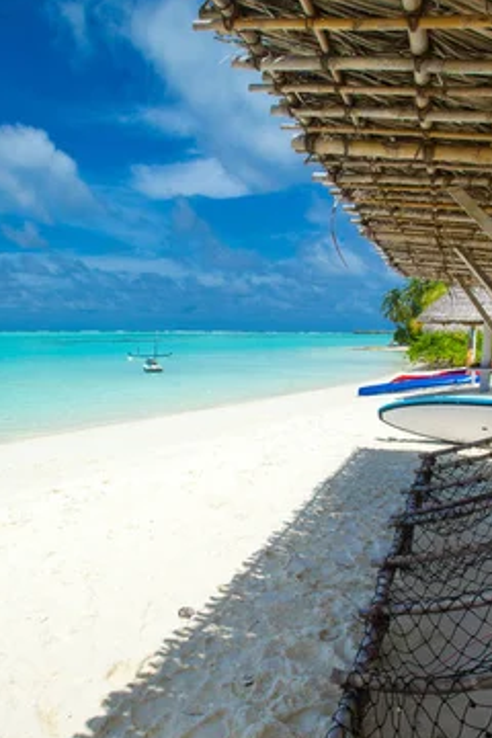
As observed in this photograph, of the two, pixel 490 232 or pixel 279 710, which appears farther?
pixel 490 232

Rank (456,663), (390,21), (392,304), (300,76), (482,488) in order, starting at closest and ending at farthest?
(390,21), (300,76), (456,663), (482,488), (392,304)

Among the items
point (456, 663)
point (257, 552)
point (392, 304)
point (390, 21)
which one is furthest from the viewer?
point (392, 304)

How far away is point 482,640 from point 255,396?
23.7m

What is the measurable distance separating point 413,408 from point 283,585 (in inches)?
272

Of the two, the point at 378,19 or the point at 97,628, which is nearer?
the point at 378,19

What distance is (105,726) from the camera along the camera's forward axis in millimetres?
3073

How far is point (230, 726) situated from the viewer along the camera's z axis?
3024 mm

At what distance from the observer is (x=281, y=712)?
313 centimetres

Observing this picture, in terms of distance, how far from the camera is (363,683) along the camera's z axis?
2.49 meters

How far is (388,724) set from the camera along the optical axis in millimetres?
2935

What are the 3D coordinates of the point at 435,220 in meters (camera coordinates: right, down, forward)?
(1.64, -1.27, 5.35)

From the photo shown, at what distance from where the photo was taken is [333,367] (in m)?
50.3

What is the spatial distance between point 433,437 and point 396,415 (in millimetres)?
779

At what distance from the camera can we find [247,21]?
7.56 ft

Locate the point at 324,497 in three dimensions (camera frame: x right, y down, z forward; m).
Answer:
(0.99, 1.65, 7.45)

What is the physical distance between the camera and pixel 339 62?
2.47 m

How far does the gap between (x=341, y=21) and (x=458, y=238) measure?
169 inches

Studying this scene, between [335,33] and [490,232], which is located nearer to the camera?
[335,33]

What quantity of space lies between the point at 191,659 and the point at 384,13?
360 cm

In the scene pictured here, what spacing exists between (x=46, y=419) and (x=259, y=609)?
1633cm

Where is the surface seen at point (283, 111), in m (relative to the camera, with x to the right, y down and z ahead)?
(0.18, -1.27, 3.06)

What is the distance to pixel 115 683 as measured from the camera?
11.4 feet
